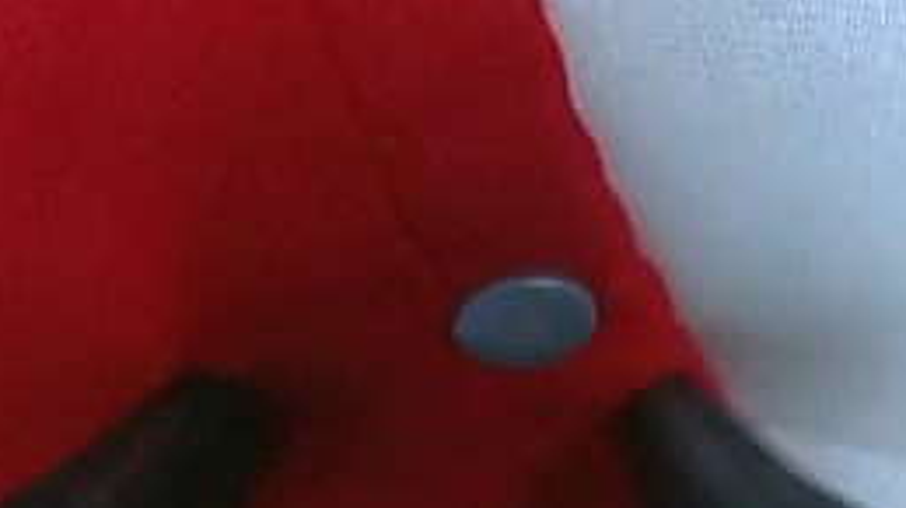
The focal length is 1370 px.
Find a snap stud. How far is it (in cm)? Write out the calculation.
Position in the image: (526, 317)
Edges: (453, 320), (599, 320)
Apparent size = 599 - 453 = 146 px
Physical size: about 1.5 cm
Distance = focal length * physical size / apparent size = 1370 * 1.5 / 146 = 14.1 cm
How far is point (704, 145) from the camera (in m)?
0.138
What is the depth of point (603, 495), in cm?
14.7
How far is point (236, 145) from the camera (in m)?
0.134
